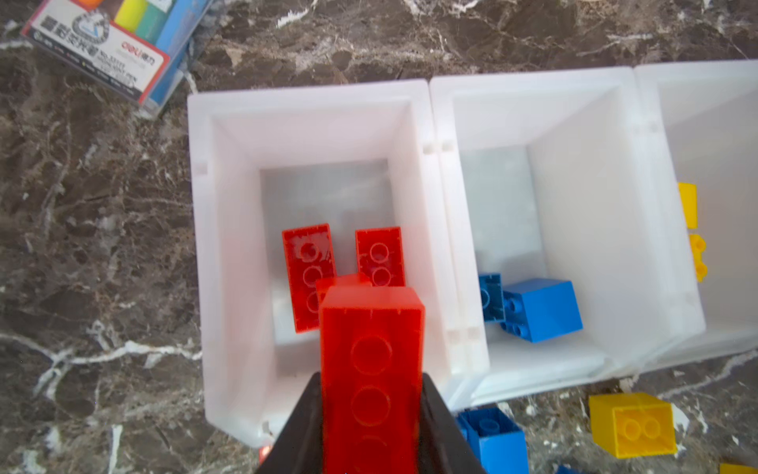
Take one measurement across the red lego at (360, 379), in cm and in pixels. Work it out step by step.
Physical span ≈ 2.9 cm
Edge pixels: (321, 379), (421, 379)
Span in pixels = 421 − 321 = 100 px
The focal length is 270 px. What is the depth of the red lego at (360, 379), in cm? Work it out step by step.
Distance = focal length × physical span ÷ span in pixels = 270 × 2.9 ÷ 100 = 7.8 cm
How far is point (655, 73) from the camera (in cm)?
15.1
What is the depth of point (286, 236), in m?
0.178
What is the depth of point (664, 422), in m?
0.196
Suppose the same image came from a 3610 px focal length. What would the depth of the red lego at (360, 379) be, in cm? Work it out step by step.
Distance = focal length × physical span ÷ span in pixels = 3610 × 2.9 ÷ 100 = 104.7 cm
